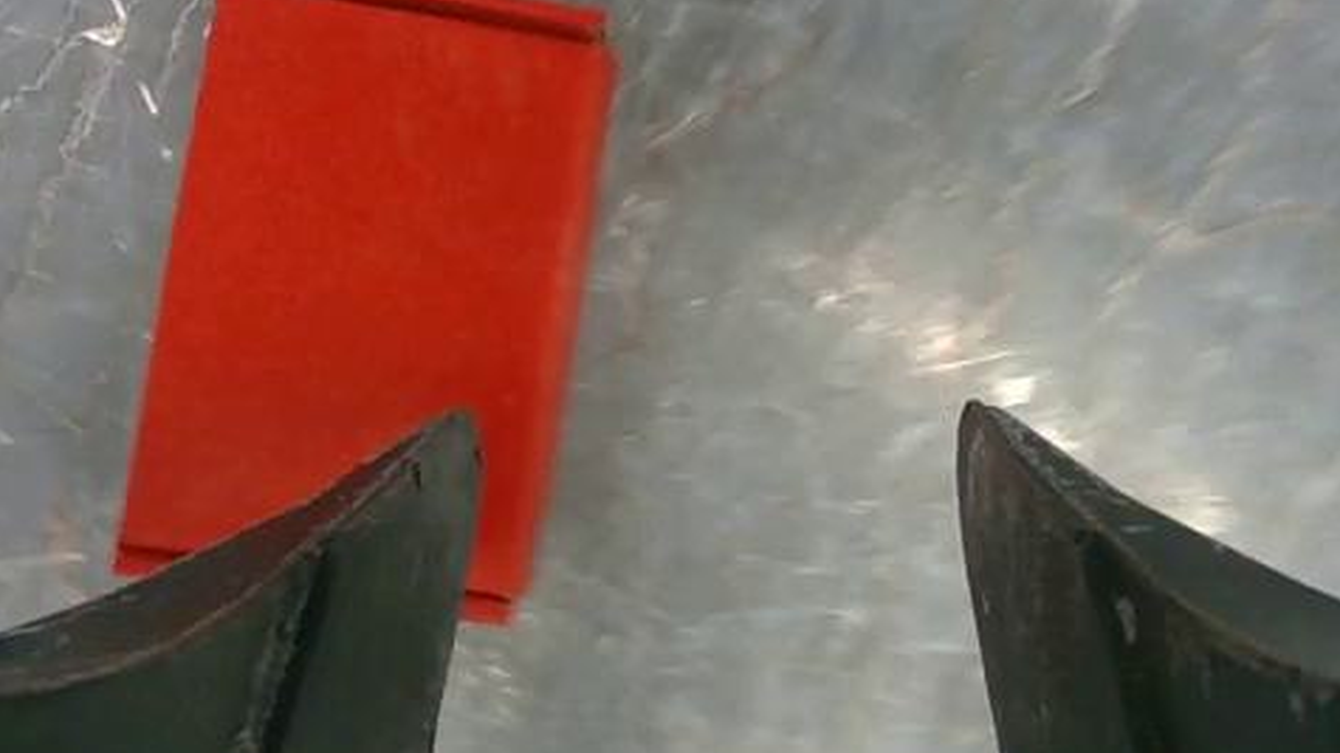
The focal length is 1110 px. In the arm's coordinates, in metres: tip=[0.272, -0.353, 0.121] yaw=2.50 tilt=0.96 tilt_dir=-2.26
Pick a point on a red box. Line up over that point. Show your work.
Red box: at (385, 221)
Going straight down, the gripper lands at: (684, 424)
Offset right in the picture ≈ -0.063 m
Offset up in the picture ≈ 0.042 m
Picture right, in the arm's axes = (cos(yaw), sin(yaw)) = (cos(2.50), sin(2.50)) = (-0.801, 0.598)
Picture up, in the arm's axes = (-sin(yaw), cos(yaw)) = (-0.598, -0.801)
Move = offset right × picture right + offset up × picture up = -0.063 × (-0.801, 0.598) + 0.042 × (-0.598, -0.801) = (0.025, -0.071) m
New position = tip + move = (0.272, -0.353) + (0.025, -0.071) = (0.297, -0.424) m
Distance to move = √(0.025² + (-0.071)²) = 0.075 m
Lined up to begin with (within 0.02 m)? 0.075 ≥ 0.02, so no
